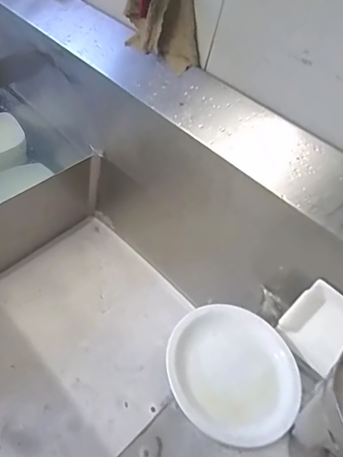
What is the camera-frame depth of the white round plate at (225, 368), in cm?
56.8
